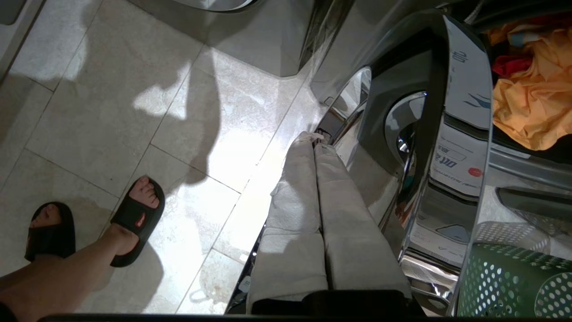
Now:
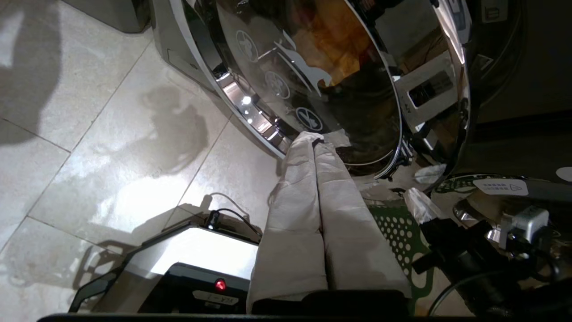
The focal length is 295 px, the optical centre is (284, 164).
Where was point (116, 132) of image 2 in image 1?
[276, 173]
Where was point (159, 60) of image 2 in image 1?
[312, 100]
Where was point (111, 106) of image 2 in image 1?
[272, 149]
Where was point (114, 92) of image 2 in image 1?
[273, 136]
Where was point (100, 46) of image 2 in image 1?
[260, 93]
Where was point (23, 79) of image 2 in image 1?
[204, 130]
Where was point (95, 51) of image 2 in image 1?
[256, 98]
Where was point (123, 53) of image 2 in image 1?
[280, 97]
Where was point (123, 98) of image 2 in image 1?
[281, 141]
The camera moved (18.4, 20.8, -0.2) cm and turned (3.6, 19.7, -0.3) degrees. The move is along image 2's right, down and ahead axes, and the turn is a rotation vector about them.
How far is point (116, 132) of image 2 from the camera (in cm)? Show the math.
Same point in image 1: (276, 173)
Lens distortion: small
With the camera's turn undone = (276, 173) rotated by (-3.6, -19.7, 0.3) degrees = (169, 193)
Disparity in y = 193 - 132 = 61 px
Pixels from centre = 193 - 164 = 29 px
Depth = (focal length * move down - pixels from centre * move ahead) / disparity = (295 * 20.8 - 29 * (-0.2)) / 61 = (6136 - (-5.8)) / 61 = 6141.8 / 61 = 100.7 cm
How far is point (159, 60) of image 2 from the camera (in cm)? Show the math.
Same point in image 1: (312, 100)
Lens distortion: small
With the camera's turn undone = (312, 100) rotated by (-3.6, -19.7, 0.3) degrees = (209, 118)
Disparity in y = 118 - 60 = 58 px
Pixels from centre = 118 - 164 = -46 px
Depth = (focal length * move down - pixels from centre * move ahead) / disparity = (295 * 20.8 - (-46) * (-0.2)) / 58 = (6136 - 9.2) / 58 = 6126.8 / 58 = 105.6 cm
